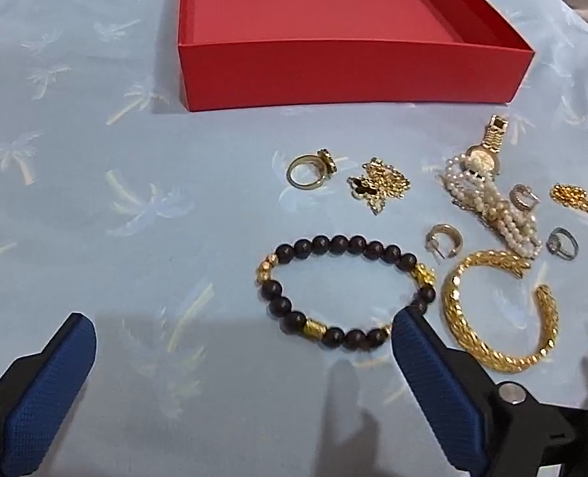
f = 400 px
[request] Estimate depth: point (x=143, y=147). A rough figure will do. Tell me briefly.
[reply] 0.21 m or so.
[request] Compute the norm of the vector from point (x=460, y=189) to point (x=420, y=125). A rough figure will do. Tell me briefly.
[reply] Close to 0.06 m.
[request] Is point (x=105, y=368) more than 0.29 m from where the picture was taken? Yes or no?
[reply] no
